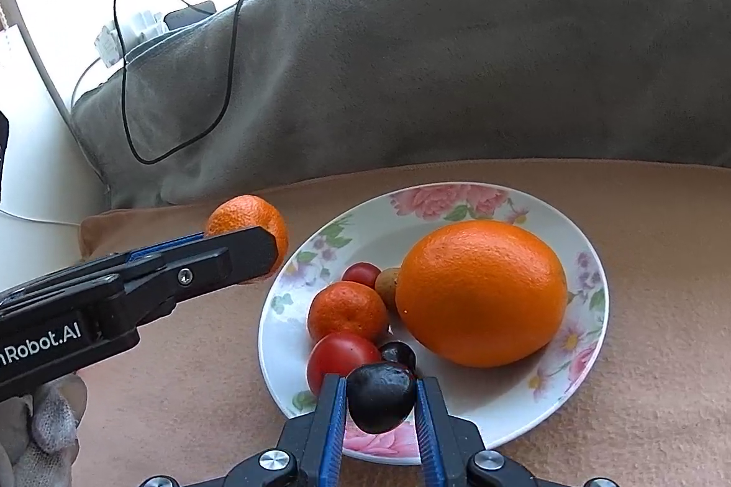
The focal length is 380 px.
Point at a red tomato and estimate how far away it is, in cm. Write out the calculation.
Location: (340, 358)
Edge pixels: (306, 374), (368, 339)
Size in pixels = √((368 - 306)² + (374 - 339)²) = 71 px
Real size ≈ 3.1 cm
Depth = focal length × real size / size in pixels = 380 × 3.1 / 71 = 16.6 cm
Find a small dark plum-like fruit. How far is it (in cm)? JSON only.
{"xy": [381, 405], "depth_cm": 11.2}
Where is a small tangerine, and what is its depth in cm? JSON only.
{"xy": [349, 312], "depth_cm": 18.2}
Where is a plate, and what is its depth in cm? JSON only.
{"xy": [374, 228], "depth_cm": 24.6}
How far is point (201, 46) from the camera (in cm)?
25.6
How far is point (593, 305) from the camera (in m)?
0.153
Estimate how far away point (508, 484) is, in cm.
6.9
